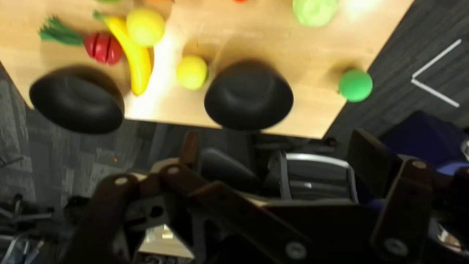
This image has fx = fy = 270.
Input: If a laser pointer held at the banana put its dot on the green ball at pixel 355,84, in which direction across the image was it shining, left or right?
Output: right
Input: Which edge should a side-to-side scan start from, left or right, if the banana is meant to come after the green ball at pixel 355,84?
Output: right
